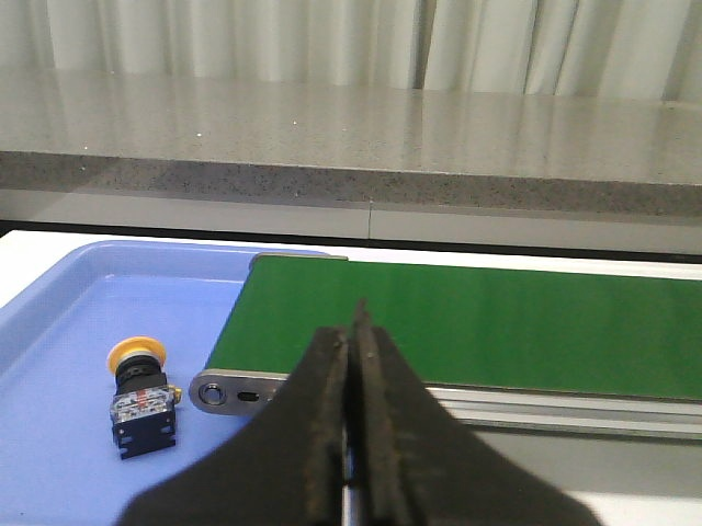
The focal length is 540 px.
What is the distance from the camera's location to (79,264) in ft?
1.613

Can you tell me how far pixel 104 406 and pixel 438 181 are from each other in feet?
1.259

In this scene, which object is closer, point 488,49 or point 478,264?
point 478,264

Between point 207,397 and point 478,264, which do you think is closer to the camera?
point 207,397

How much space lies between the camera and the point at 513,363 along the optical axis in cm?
32.4

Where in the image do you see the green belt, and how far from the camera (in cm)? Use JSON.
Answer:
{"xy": [473, 322], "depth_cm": 36.3}

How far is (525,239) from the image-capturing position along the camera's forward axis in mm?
622

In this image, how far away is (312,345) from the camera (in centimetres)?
10.9

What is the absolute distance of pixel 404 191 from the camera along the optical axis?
1.943ft

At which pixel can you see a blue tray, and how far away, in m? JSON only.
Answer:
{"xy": [65, 329], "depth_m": 0.440}

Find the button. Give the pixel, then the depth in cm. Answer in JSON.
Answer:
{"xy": [142, 393], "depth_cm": 33.8}

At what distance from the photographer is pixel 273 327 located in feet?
1.147

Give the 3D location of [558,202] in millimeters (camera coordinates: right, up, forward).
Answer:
(228, 40, 596)

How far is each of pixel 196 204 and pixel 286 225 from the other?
10.3 cm

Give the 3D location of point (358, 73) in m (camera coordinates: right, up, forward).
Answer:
(0.012, 0.321, 1.048)

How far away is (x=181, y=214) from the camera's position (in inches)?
24.24

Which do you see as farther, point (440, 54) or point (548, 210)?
point (440, 54)

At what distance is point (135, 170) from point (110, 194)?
0.046m

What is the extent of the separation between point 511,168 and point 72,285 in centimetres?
46.1

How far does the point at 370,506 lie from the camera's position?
0.074 meters
